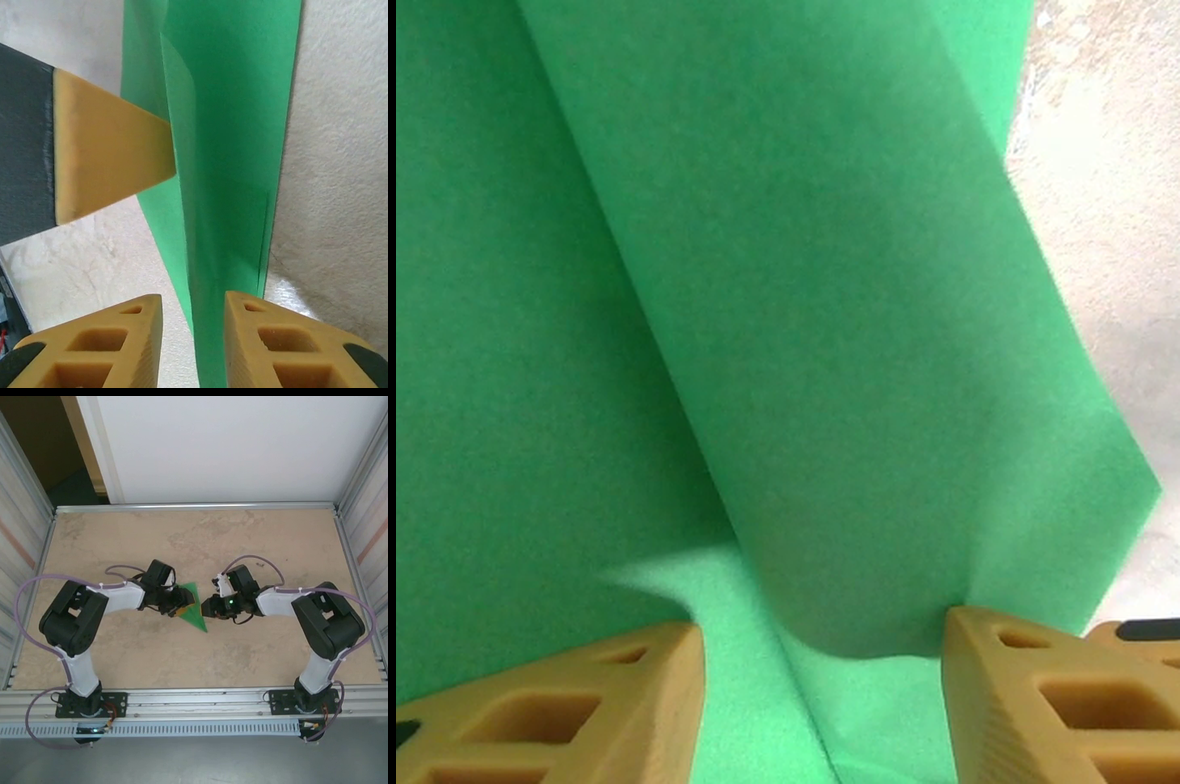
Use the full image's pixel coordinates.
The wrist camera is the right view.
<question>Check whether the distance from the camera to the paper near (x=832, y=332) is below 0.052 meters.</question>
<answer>No.</answer>
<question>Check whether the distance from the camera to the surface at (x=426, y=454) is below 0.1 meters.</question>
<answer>Yes.</answer>
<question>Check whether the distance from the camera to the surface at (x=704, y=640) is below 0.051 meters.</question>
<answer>No.</answer>
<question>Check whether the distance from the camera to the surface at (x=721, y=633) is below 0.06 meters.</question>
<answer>No.</answer>
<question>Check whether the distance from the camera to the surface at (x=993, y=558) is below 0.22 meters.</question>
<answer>Yes.</answer>
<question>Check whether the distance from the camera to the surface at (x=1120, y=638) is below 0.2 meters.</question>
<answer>Yes.</answer>
